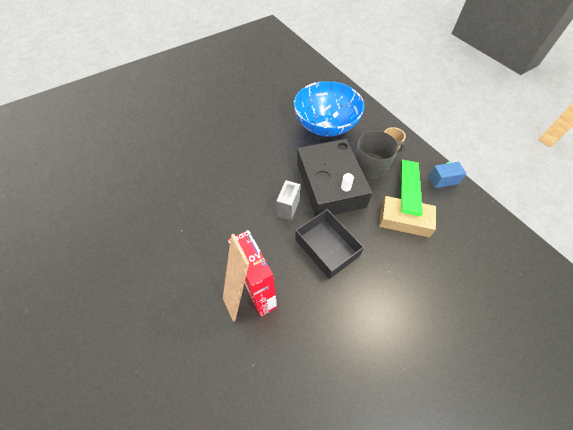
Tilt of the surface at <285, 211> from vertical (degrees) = 0
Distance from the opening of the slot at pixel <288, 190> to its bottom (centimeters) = 1.5
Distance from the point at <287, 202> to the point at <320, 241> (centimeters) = 11.6
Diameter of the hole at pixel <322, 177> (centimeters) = 3.8
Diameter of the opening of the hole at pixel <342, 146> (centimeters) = 2.6
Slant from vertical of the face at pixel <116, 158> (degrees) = 90
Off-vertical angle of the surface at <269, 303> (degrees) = 0
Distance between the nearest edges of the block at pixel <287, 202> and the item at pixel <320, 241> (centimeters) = 4.5
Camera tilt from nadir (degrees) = 31
